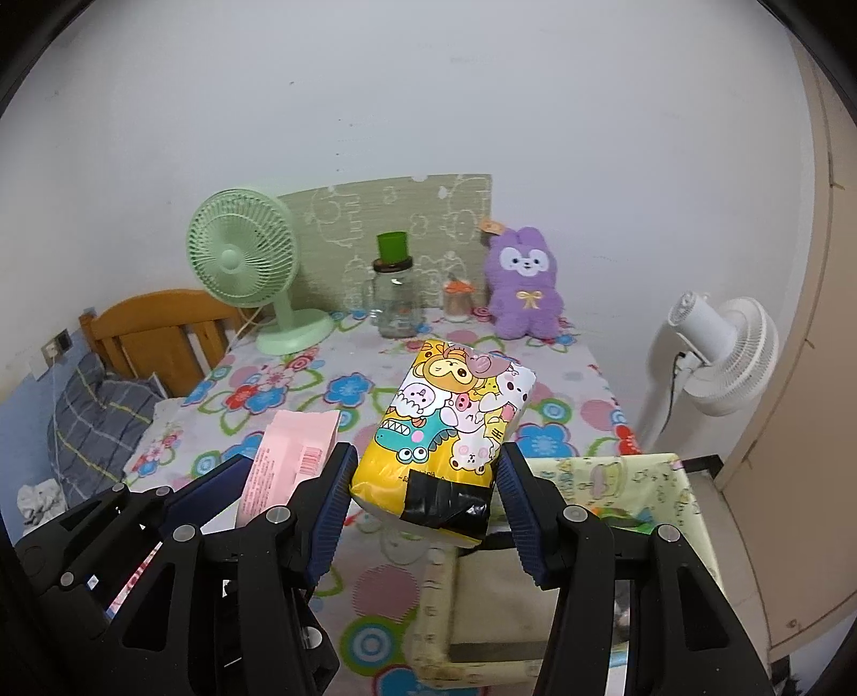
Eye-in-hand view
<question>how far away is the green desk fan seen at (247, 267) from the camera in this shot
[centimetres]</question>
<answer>45.2 cm</answer>
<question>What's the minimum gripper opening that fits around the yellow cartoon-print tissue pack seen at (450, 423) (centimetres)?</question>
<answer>4.3 cm</answer>
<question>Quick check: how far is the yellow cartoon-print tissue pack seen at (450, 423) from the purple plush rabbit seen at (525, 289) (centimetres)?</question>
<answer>48.2 cm</answer>
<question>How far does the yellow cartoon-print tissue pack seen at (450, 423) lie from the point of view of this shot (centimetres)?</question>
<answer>11.6 cm</answer>
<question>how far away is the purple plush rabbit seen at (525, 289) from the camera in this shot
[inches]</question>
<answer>21.3 in</answer>
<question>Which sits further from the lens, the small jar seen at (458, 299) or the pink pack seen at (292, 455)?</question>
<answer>The small jar</answer>
